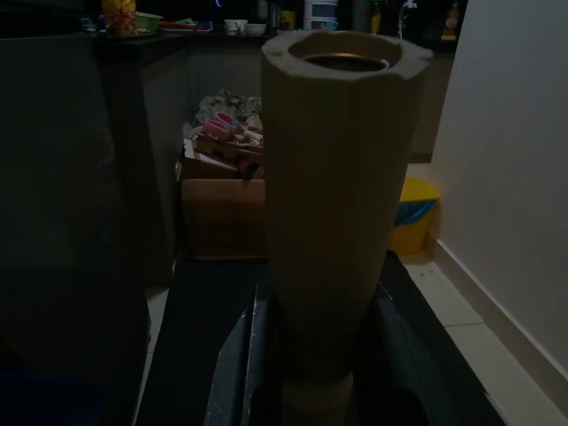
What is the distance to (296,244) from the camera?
0.215 feet

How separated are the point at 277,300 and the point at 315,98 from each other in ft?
0.144

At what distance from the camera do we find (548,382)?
90.2 centimetres

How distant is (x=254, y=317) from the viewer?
0.079m

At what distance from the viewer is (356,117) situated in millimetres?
60

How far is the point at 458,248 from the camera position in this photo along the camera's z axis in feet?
4.142

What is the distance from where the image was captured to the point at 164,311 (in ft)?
3.690

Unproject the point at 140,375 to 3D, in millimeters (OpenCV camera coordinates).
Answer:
(-365, 427, 918)

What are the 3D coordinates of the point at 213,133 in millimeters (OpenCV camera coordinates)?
(-257, -274, 1318)

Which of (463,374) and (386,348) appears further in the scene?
(463,374)

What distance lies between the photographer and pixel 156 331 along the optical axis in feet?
3.455

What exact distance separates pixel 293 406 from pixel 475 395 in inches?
40.63

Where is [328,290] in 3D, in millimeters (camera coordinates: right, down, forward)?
(9, 16, 71)

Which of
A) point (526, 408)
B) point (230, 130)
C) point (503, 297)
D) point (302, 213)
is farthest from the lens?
point (230, 130)

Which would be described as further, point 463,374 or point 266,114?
point 463,374

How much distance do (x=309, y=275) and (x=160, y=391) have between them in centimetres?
97.5

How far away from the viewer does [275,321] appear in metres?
0.078

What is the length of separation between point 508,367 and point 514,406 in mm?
117

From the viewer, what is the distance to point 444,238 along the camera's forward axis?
1347mm

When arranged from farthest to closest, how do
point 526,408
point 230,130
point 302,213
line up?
point 230,130
point 526,408
point 302,213

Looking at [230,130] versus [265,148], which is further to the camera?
[230,130]
